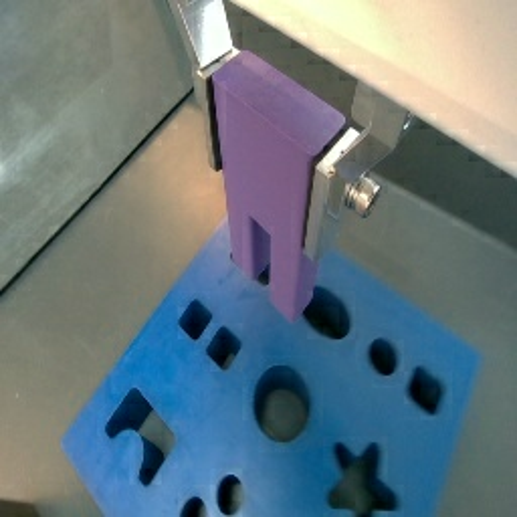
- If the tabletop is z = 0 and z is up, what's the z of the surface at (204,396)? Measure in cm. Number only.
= 4.9
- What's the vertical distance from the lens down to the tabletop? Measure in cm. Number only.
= 28.7
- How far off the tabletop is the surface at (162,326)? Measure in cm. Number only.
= 4.9
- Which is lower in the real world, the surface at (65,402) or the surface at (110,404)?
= surface at (65,402)
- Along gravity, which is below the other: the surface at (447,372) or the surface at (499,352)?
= surface at (499,352)
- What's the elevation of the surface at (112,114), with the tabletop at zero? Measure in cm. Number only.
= 3.4
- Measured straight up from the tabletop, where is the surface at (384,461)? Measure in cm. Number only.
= 5.0
